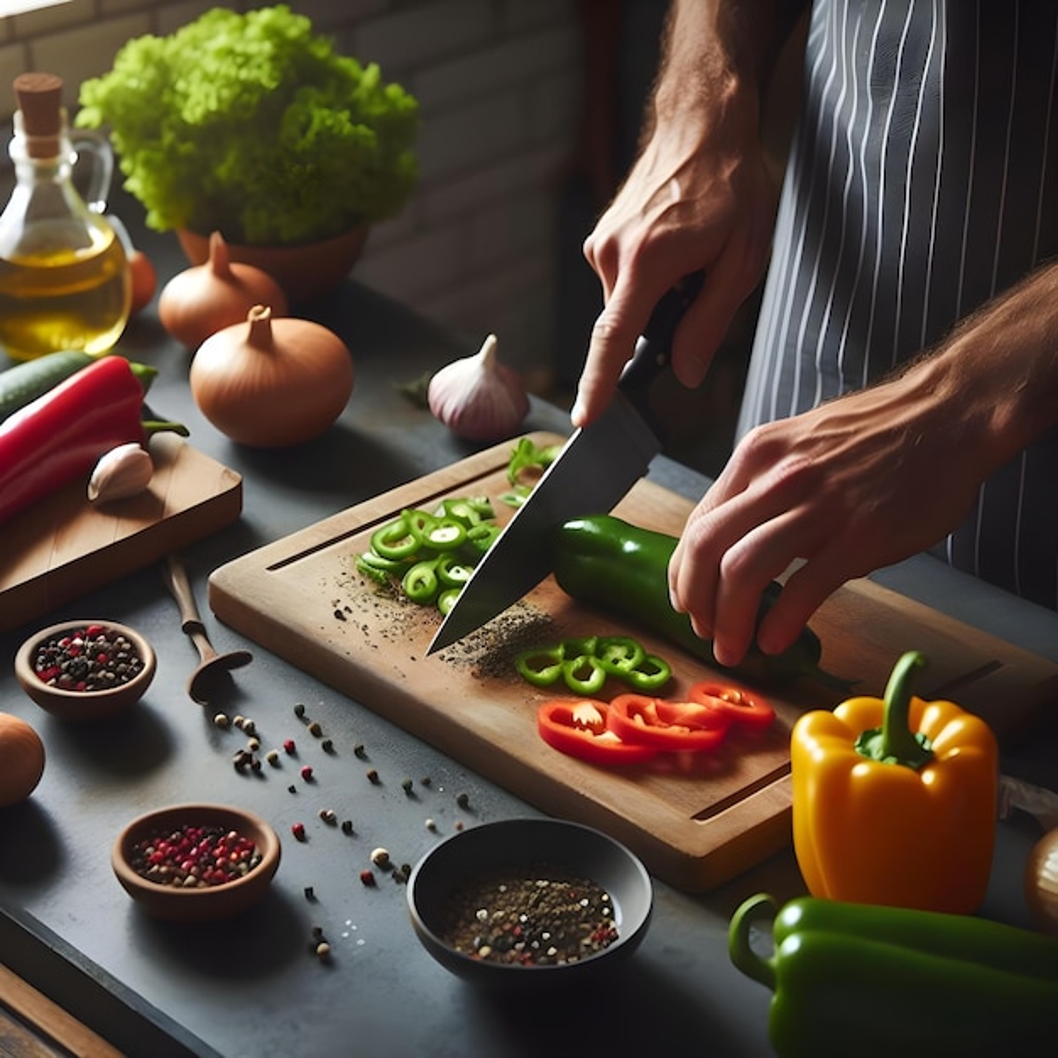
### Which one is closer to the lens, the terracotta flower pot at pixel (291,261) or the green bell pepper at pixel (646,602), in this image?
green bell pepper

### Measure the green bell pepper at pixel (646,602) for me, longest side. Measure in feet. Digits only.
0.6

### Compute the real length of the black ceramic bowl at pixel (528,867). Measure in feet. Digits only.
0.4

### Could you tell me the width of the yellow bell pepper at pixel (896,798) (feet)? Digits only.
0.3

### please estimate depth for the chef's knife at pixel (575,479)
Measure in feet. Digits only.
4.8

